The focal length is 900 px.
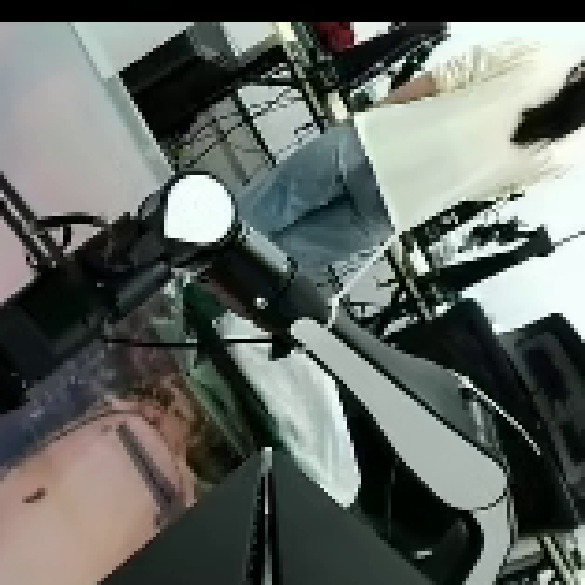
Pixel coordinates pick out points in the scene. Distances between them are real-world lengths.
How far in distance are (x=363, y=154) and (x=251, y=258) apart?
1.741 meters

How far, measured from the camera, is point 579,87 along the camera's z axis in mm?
2339

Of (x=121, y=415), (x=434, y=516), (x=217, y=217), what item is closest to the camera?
(x=217, y=217)

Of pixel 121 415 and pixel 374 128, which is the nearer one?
pixel 121 415

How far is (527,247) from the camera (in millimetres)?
2728

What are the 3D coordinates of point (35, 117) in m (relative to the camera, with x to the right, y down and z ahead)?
(-0.281, -0.192, 0.983)

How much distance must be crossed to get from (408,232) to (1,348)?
7.886ft

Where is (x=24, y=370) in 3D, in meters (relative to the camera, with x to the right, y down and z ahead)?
(-0.171, 0.050, 0.564)

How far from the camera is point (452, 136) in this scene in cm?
233.1

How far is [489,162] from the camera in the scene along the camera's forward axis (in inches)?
93.46

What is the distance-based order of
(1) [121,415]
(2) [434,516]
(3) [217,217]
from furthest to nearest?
(2) [434,516] → (1) [121,415] → (3) [217,217]

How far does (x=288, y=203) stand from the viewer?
2.526 metres

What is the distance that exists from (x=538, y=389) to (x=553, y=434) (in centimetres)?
9.1

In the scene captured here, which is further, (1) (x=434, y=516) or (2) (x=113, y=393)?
(1) (x=434, y=516)

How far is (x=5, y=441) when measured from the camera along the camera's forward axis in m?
0.688

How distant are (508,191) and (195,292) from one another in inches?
66.88

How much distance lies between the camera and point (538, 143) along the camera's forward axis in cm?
238.4

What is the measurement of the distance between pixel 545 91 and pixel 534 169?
218mm

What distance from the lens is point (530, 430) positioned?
67.95 inches

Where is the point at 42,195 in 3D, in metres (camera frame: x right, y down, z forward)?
(-0.257, -0.100, 0.921)

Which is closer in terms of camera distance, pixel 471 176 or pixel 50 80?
pixel 50 80

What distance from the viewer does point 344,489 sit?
1116 mm

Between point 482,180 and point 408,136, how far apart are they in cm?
24.4
